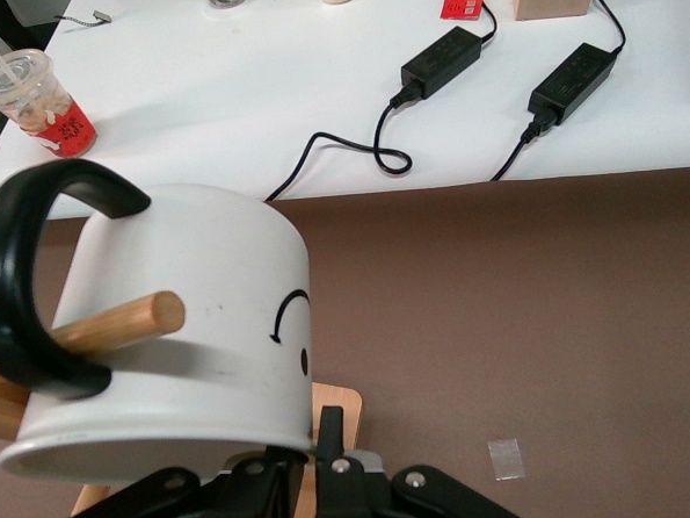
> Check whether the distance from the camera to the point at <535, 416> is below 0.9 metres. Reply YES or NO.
YES
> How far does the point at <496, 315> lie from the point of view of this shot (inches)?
Roughly 16.8 inches.
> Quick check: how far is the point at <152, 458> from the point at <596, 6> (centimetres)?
Roughly 75.6 centimetres.
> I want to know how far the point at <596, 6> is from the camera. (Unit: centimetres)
I'd say 62.6 centimetres.
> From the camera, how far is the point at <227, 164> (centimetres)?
The depth is 58.3 centimetres.
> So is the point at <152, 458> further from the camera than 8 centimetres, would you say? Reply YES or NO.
YES
